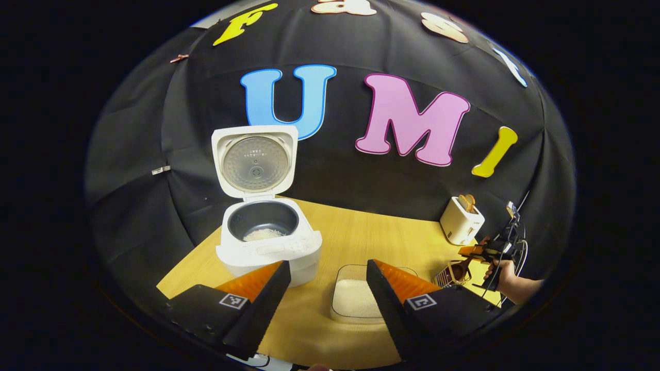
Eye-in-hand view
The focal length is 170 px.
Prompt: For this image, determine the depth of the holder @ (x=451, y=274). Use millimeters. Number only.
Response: 309

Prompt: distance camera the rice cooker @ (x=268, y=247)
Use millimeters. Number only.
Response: 282

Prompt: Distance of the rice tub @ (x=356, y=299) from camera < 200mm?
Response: no

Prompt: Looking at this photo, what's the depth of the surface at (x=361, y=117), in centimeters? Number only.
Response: 45.2

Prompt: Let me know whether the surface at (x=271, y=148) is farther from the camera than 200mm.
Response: yes

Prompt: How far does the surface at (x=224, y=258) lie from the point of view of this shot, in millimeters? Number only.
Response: 232

